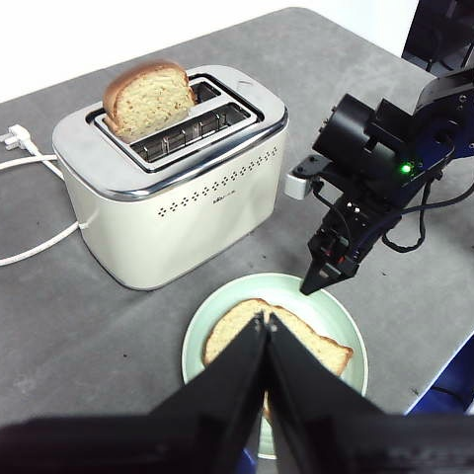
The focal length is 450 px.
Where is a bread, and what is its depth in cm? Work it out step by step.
Pixel: (151, 96)
Edges: (106, 116), (188, 80)
Span in the image = sqrt((188 - 106)^2 + (116 - 80)^2) = 90 px
Actual span: about 10.0 cm
Distance = focal length * actual span / span in the image = 450 * 10.0 / 90 = 50.0 cm
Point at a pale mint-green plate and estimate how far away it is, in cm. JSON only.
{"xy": [320, 310], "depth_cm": 55.2}
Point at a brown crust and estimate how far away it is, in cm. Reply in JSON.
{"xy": [116, 88], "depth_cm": 46.0}
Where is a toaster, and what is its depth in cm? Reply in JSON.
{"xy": [162, 201], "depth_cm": 44.1}
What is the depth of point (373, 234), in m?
0.459
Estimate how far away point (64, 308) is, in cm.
53.8
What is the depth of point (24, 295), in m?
0.544
